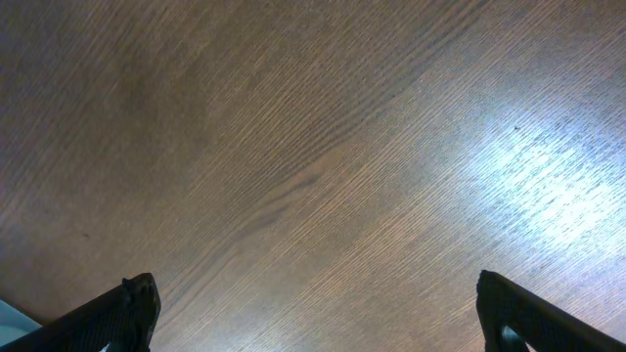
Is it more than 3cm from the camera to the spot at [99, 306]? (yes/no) yes
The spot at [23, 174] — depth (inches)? roughly 11.0in
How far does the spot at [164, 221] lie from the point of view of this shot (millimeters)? roughly 283mm
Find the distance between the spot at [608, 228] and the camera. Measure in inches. roughly 10.1in
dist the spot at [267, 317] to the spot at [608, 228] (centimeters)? roughly 30.4cm
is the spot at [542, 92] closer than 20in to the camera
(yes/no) yes
